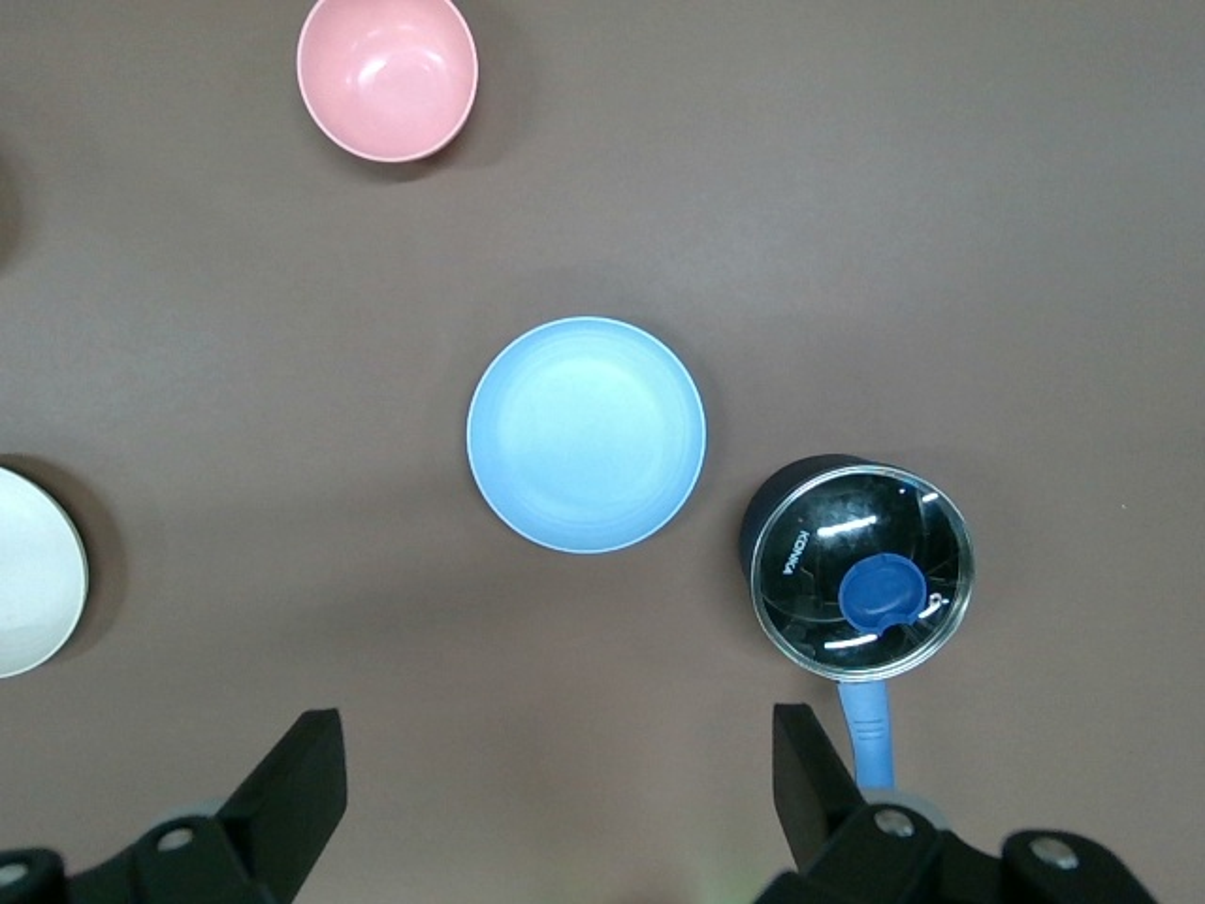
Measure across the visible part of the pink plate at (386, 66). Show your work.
Actual span ≈ 13.9 cm
Edge pixels: (298, 80), (477, 80)
Span in pixels = 477 - 298 = 179 px
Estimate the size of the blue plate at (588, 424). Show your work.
Actual span ≈ 20.3 cm
Edge pixels: (467, 435), (705, 435)
Span in pixels = 705 - 467 = 238 px
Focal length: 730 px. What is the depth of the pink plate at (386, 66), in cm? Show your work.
Distance = focal length · actual span / span in pixels = 730 · 13.9 / 179 = 56.7 cm
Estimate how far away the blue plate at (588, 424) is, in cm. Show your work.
Distance = focal length · actual span / span in pixels = 730 · 20.3 / 238 = 62.3 cm
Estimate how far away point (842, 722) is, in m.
0.676
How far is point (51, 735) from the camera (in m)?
0.695
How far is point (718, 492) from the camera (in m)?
0.648
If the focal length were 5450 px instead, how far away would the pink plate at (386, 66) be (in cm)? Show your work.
Distance = focal length · actual span / span in pixels = 5450 · 13.9 / 179 = 423.2 cm
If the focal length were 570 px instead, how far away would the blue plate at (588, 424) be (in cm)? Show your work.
Distance = focal length · actual span / span in pixels = 570 · 20.3 / 238 = 48.6 cm
